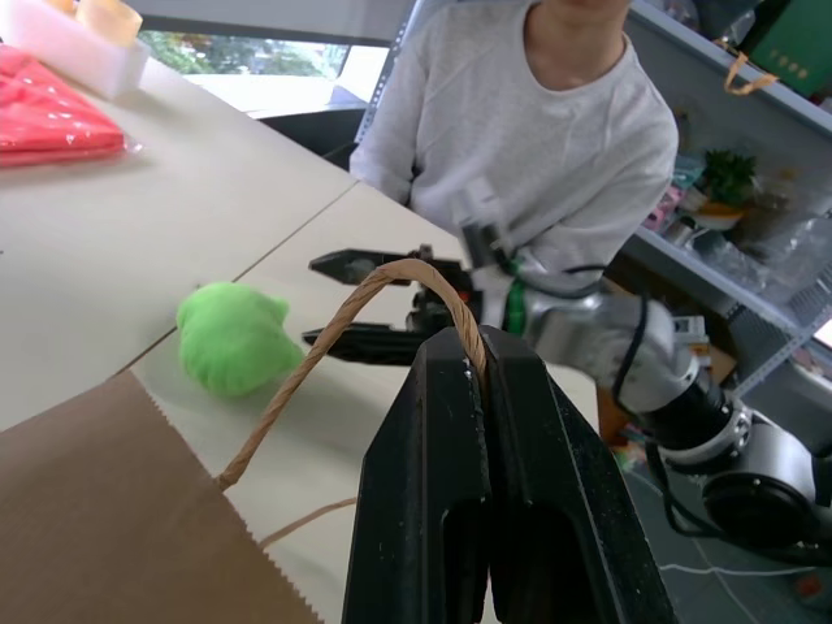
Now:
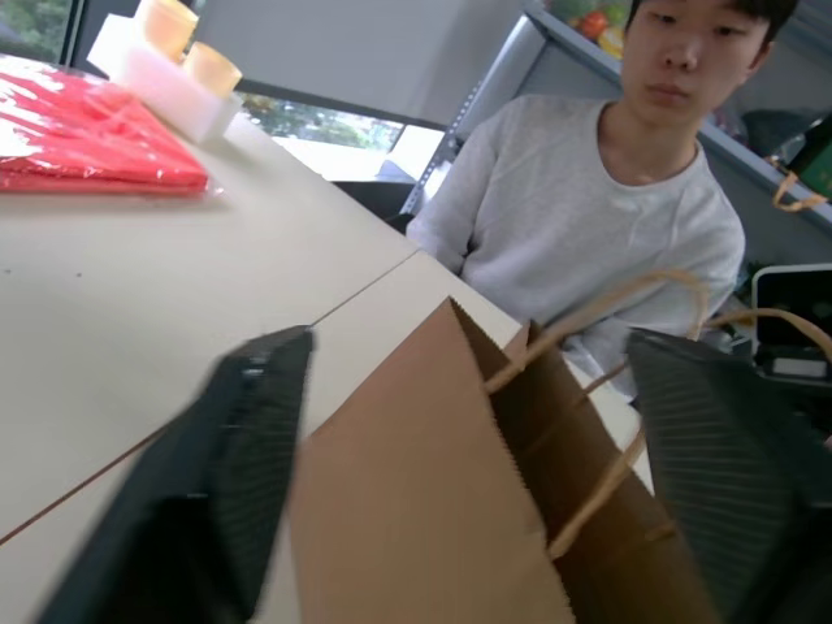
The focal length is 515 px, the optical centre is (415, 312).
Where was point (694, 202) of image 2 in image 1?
[626, 100]
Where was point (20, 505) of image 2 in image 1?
out of view
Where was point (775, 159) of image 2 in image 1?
[725, 40]
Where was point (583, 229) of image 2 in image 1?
[519, 140]
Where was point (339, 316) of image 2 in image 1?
[274, 258]
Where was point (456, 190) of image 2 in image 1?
[392, 115]
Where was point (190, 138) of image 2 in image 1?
[101, 94]
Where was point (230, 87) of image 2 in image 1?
[133, 34]
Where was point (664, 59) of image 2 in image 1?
out of view
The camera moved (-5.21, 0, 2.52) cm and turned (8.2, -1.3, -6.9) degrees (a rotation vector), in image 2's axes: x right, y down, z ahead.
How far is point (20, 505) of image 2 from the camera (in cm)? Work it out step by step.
Match in image 1: out of view, so can't triangulate
Depth ≈ 22.6 cm
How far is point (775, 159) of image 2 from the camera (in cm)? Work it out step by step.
Match in image 1: (725, 40)
Lens distortion: small
Without the rotation = (725, 40) rotated by (-8.2, 1.3, 6.9) degrees = (748, 162)
Shift in x = 748 - 775 = -27 px
Pixels from centre = 748 - 415 = 333 px
Depth = (focal length * move right - pixels from centre * move ahead) / shift = (515 * (-5.21) - 333 * 2.52) / (-27) = (-2683.15 - 839.16) / (-27) = -3522.31 / (-27) = 130.5 cm
